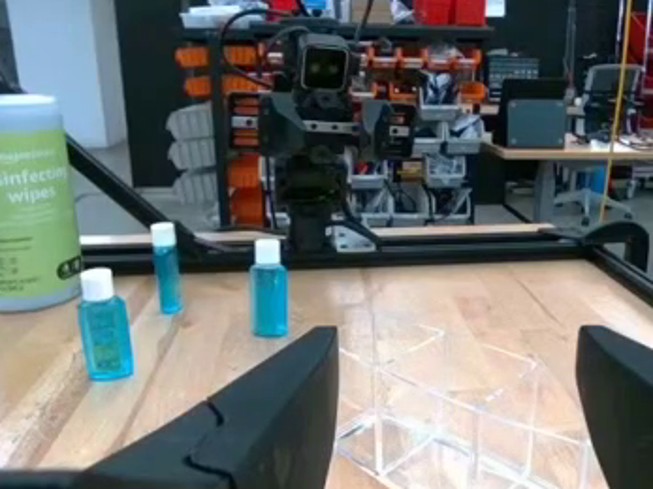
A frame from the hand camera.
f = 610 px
[request] Camera view: the white cap seen at (98, 277) left or right of the gripper?
[reply] left
[request] find the forward offset of the white cap seen at (98, 277) from the fingertips along the gripper's axis
[cm] Number only.
[reply] 34.0
